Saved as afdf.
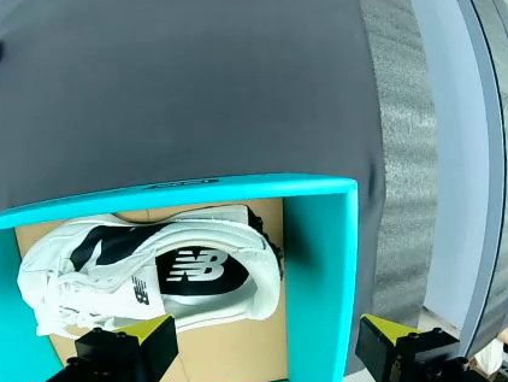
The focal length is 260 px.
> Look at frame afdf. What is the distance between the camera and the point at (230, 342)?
About 278mm.
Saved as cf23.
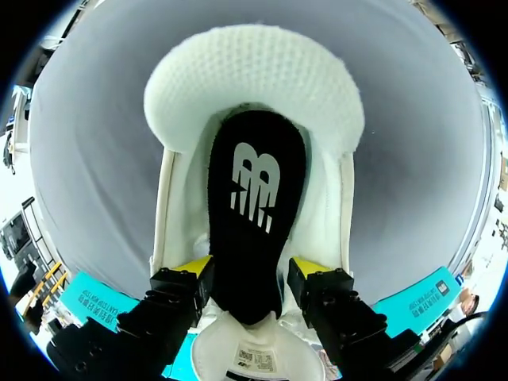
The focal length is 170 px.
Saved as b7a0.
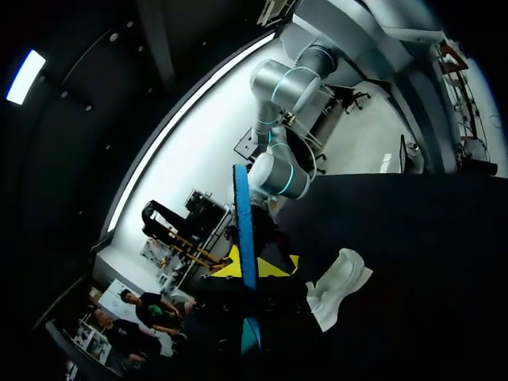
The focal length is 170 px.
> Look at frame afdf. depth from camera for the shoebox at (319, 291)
Somewhere near 188mm.
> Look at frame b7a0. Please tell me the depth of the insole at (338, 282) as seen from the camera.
Looks like 346mm.
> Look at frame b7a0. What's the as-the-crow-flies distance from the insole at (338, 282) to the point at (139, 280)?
Straight line: 3693mm.
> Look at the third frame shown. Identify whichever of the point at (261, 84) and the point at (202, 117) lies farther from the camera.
The point at (202, 117) lies farther out.
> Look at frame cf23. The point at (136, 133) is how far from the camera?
It's about 128mm away.
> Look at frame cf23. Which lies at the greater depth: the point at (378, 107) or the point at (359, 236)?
The point at (359, 236) is more distant.
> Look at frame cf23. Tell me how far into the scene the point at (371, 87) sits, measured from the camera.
I'd say 105mm.
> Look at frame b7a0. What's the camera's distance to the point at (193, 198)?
2777mm from the camera.
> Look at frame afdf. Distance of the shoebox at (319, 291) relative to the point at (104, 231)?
Around 195mm.
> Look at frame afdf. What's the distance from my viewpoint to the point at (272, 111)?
271mm or so.
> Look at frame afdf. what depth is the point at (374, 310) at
Approximately 320mm.
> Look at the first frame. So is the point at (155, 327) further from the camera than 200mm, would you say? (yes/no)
no
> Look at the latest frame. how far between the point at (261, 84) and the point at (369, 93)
3311mm
